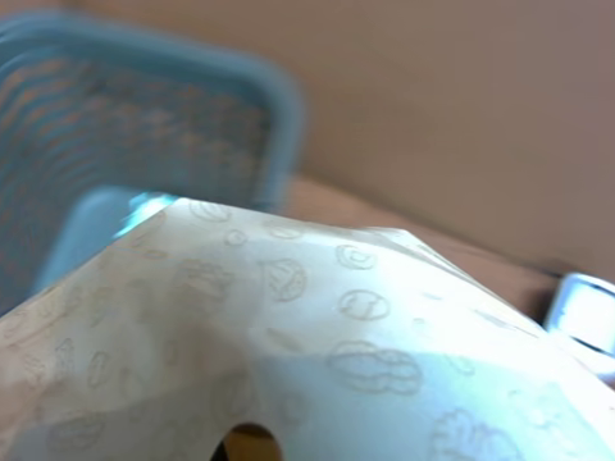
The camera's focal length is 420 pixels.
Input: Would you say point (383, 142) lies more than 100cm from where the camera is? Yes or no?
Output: no
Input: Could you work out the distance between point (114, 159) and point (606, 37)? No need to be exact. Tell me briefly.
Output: About 54cm.
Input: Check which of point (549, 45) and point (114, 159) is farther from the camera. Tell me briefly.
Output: My answer is point (114, 159).
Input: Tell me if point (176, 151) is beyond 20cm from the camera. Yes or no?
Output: yes
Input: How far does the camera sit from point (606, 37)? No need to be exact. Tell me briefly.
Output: 40cm from the camera.
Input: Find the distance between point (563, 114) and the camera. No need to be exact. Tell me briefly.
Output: About 48cm from the camera.
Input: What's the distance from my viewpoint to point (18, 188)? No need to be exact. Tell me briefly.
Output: 42cm, roughly.
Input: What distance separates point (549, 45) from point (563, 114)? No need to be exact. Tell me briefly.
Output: Looks like 9cm.
